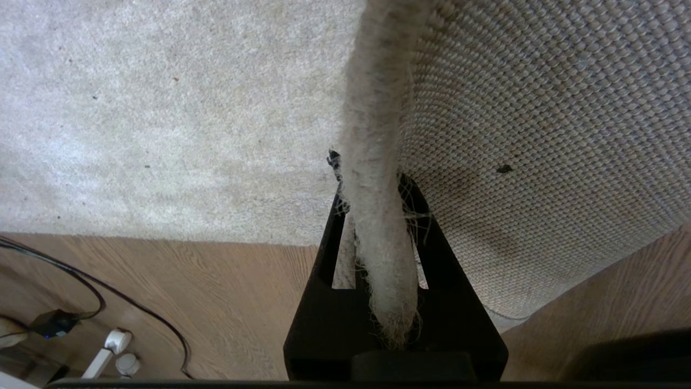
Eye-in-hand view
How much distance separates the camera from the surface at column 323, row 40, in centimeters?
The depth is 25.0 centimeters.
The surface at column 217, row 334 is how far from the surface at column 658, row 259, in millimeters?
I'd say 651 millimeters.
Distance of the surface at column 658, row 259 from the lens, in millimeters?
Its depth is about 339 millimeters.
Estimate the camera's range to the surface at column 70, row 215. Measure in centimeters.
I'd say 47.4 centimeters.
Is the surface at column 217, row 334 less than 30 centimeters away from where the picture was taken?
No
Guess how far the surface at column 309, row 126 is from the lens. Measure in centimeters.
The camera is 30.1 centimeters from the surface at column 309, row 126.
